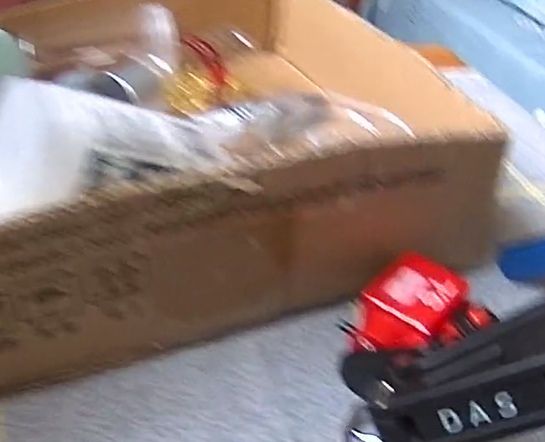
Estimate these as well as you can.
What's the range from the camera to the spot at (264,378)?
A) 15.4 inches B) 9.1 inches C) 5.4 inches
B)
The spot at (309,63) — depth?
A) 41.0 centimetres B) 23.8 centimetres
A)
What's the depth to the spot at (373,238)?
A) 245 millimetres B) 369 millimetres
A)
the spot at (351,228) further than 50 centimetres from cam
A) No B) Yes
A)
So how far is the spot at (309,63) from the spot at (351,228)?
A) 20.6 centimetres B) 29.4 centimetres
A)
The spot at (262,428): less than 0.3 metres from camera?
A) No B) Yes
B)
